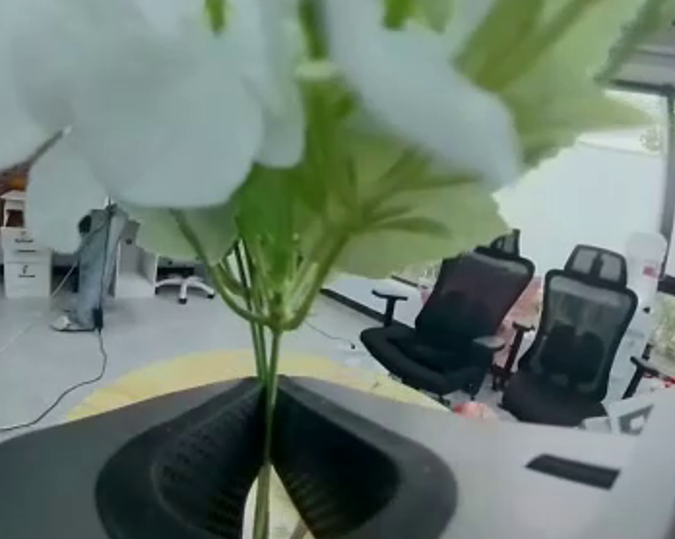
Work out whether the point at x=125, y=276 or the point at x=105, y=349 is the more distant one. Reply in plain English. Comparing the point at x=105, y=349 and the point at x=125, y=276, the more distant object is the point at x=125, y=276.
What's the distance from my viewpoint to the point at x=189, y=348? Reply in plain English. The distance from the camera to the point at x=189, y=348 is 1.62 m.
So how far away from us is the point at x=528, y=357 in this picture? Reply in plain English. The camera sees the point at x=528, y=357 at a depth of 1.44 m.
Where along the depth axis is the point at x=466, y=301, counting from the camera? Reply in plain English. The range from the camera to the point at x=466, y=301 is 1.55 m.
